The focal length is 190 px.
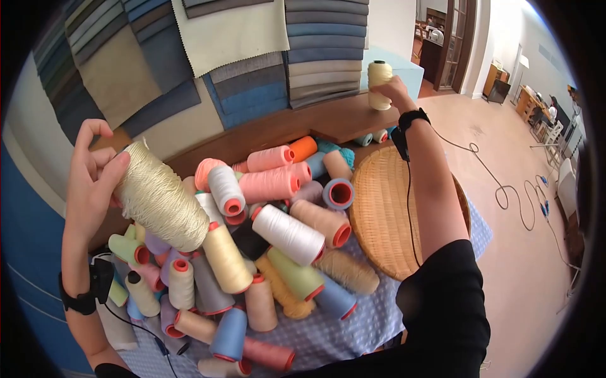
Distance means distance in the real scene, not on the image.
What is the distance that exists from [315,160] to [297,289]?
29.1 cm

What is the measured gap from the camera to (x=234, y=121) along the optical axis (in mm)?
502

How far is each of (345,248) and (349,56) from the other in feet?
1.610

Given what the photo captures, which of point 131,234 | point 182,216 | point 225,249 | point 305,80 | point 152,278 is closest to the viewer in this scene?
point 182,216

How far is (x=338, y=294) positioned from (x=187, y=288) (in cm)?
26.1

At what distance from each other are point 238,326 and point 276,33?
0.570m

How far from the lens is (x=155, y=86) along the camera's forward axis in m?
0.290

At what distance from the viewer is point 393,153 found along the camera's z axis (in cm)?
42.1

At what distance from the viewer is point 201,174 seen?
363 millimetres

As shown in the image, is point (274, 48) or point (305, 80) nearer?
point (274, 48)

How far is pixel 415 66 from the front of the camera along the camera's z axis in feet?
2.061

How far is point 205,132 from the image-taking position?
1.557 ft

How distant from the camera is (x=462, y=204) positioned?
319 mm

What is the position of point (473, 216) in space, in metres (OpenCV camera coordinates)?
(0.488, 0.076, 0.356)

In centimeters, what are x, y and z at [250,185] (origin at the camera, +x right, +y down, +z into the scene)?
(-7.8, -0.5, 33.6)

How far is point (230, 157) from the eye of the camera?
452 millimetres

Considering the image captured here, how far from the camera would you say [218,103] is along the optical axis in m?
0.438

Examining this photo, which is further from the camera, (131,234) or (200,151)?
(200,151)

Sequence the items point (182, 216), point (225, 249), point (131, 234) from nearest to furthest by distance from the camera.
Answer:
1. point (182, 216)
2. point (225, 249)
3. point (131, 234)

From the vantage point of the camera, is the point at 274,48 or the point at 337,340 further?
the point at 274,48

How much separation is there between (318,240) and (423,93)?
3.588 m

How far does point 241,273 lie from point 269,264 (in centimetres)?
6.1

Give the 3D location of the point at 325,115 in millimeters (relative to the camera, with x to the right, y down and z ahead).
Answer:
(79, -191, 472)
